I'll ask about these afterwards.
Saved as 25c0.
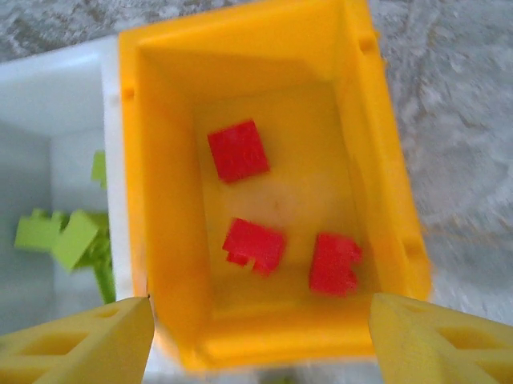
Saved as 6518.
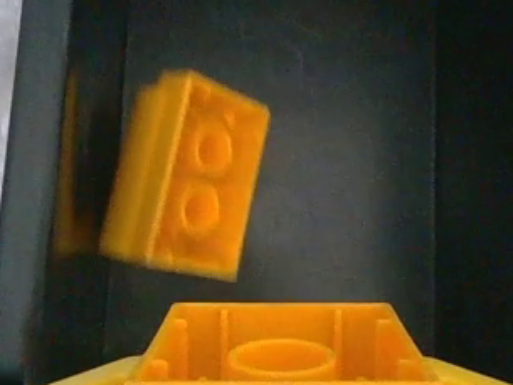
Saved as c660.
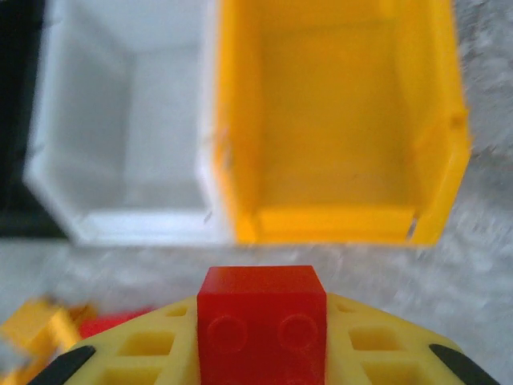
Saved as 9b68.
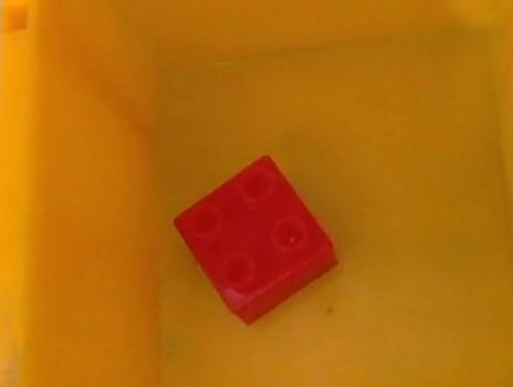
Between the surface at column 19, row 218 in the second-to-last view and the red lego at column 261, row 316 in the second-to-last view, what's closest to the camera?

red lego at column 261, row 316 in the second-to-last view

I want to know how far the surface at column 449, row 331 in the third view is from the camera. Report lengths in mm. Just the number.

197

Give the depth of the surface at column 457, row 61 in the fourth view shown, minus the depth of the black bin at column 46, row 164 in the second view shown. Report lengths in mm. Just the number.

102

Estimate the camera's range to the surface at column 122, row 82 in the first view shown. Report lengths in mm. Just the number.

151

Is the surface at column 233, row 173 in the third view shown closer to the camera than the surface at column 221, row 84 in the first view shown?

yes

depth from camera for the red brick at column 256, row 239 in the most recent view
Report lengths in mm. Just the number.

200

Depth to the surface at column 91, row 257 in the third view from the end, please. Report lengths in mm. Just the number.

165

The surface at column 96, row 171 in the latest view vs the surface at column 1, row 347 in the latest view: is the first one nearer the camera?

no

